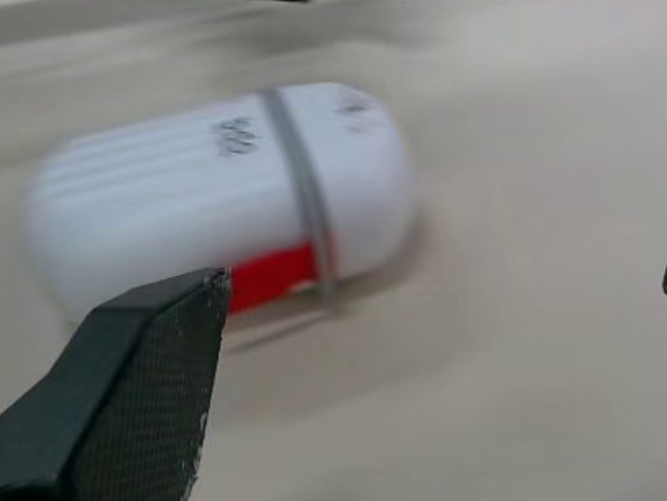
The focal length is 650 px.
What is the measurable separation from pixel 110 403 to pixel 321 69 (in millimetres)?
252

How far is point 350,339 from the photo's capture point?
16.5cm

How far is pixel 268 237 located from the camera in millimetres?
165

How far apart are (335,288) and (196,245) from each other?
0.041 metres

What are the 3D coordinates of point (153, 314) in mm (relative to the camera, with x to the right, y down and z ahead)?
(-20, 7, 76)

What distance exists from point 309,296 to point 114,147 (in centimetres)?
6.9

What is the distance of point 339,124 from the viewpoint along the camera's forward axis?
0.594ft

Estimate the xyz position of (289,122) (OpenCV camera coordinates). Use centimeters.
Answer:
(-1.2, -3.6, 18.3)

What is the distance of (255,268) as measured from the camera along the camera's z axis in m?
0.168

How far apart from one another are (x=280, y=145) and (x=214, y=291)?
0.284 ft

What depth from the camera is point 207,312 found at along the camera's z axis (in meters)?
0.092

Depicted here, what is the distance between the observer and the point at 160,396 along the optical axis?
7.5 centimetres

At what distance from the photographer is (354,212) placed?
0.551 feet

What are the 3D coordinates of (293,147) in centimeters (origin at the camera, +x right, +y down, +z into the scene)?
(-1.0, -2.8, 17.4)

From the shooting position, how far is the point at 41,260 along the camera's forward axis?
0.555 ft

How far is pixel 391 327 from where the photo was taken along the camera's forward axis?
0.165 meters

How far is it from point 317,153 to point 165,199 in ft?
0.134
